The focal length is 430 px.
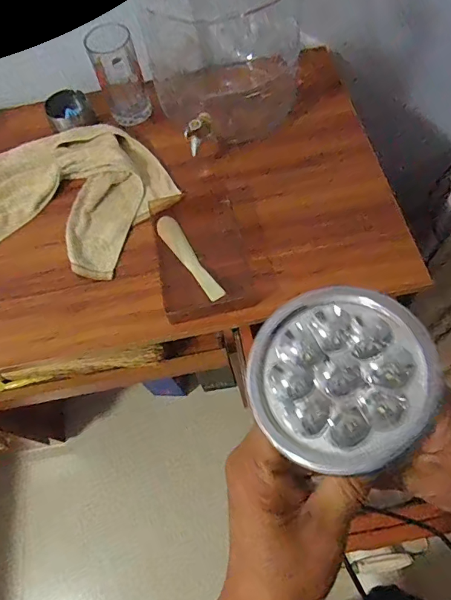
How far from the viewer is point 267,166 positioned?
2.323 feet

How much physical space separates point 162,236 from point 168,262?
0.163 ft

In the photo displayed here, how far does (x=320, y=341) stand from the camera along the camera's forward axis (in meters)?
0.179

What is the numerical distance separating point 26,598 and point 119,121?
1.239 metres

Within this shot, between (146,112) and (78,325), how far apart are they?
41.3cm

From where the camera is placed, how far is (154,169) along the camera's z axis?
744 millimetres

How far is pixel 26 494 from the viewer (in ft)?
4.075

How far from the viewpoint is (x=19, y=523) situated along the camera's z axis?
1.223 metres

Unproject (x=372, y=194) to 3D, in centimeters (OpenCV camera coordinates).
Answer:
(22.9, -16.4, 66.2)

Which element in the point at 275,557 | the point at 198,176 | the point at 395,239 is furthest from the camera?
the point at 198,176

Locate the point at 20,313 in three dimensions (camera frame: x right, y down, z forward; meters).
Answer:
(-0.324, 0.021, 0.672)

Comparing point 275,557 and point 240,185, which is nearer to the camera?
point 275,557

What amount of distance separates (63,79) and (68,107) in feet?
0.472

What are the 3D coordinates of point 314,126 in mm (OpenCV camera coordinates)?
(146, -286, 701)

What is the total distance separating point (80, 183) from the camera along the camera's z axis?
2.438 ft

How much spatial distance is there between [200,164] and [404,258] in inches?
14.55

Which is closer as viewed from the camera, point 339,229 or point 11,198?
point 339,229

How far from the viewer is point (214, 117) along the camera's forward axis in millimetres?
704

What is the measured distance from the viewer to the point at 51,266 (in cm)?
67.4

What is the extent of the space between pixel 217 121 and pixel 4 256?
16.08 inches

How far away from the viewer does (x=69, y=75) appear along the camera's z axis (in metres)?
0.871

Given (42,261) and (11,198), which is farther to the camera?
(11,198)

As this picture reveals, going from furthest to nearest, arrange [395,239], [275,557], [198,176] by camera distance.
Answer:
1. [198,176]
2. [395,239]
3. [275,557]
